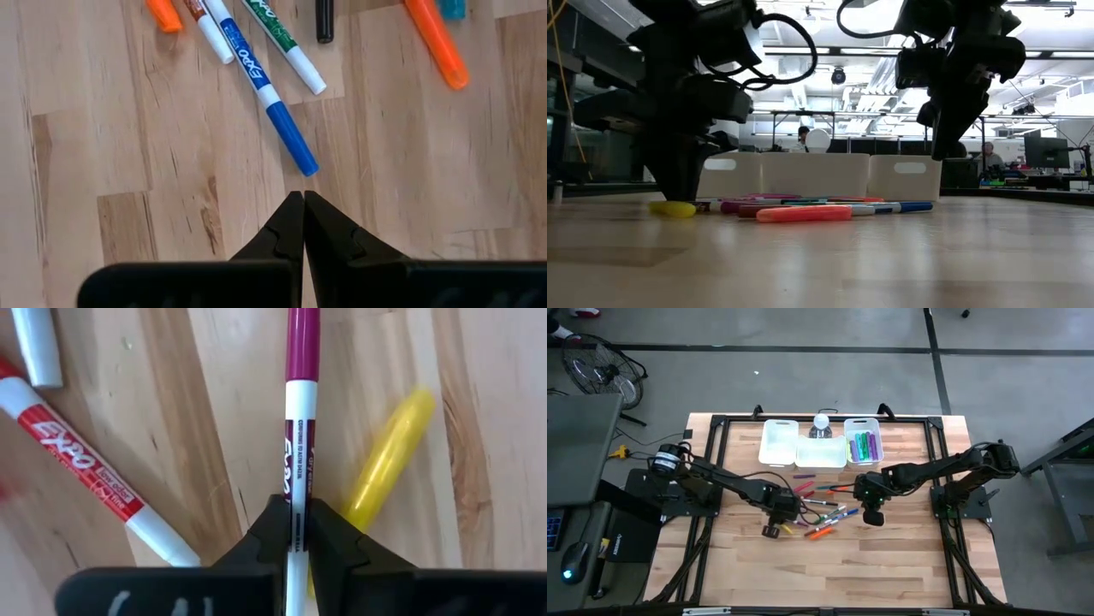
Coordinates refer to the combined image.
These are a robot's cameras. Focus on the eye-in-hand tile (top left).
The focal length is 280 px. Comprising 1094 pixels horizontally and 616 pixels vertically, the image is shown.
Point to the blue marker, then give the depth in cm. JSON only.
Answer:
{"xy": [260, 91], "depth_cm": 16.5}

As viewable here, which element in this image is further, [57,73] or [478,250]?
[57,73]

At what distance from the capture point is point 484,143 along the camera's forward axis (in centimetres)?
15.7

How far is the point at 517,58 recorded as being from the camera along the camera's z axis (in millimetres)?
154

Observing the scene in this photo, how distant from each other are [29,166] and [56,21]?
4.15 inches

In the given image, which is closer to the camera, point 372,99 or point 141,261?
point 372,99

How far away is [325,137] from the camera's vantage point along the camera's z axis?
16.9 centimetres

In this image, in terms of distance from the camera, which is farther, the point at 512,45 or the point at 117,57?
the point at 117,57

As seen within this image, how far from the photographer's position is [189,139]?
0.595 feet

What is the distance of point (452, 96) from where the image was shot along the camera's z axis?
15.9 centimetres

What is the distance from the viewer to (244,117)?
0.176m

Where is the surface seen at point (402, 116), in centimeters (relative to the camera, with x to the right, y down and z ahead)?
(7.3, -2.3, 16.3)

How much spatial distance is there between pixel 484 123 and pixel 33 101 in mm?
298

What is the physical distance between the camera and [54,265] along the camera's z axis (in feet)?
0.642

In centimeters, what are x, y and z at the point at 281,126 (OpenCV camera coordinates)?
(0.2, -1.7, 16.3)

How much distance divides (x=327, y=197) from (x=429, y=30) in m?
0.112

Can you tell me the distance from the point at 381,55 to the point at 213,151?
119 mm

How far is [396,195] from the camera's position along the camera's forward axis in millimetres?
164
